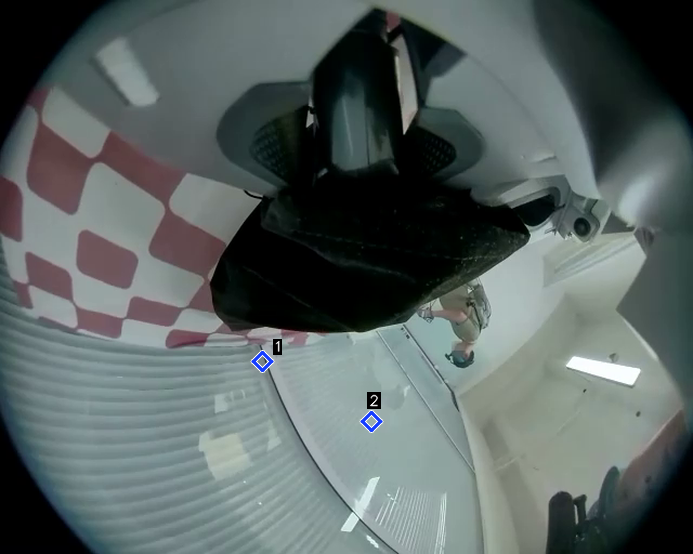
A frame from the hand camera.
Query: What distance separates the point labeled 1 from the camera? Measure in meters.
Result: around 0.389 metres
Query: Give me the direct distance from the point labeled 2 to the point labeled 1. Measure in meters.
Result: around 0.476 metres
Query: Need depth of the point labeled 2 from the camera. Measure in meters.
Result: around 0.517 metres
